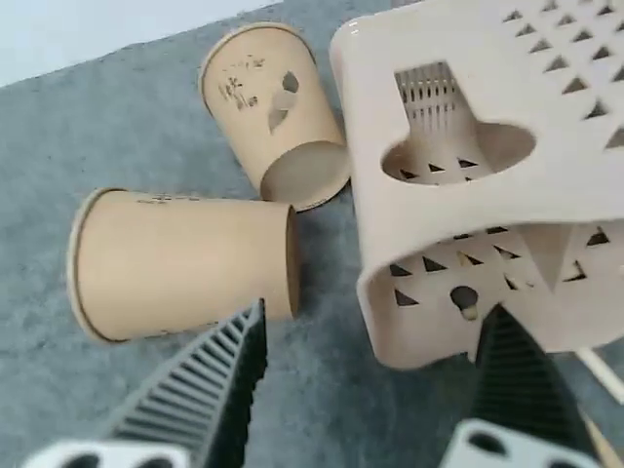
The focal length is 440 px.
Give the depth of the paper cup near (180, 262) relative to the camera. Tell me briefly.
Its depth is about 0.176 m.
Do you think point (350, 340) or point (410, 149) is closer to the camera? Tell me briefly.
Looks like point (350, 340).
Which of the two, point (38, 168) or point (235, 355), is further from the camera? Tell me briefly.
It would be point (38, 168).
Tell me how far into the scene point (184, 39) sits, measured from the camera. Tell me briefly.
Maybe 0.366 m.
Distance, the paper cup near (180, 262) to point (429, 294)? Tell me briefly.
About 0.111 m apart.
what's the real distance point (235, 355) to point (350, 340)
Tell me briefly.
~0.107 m
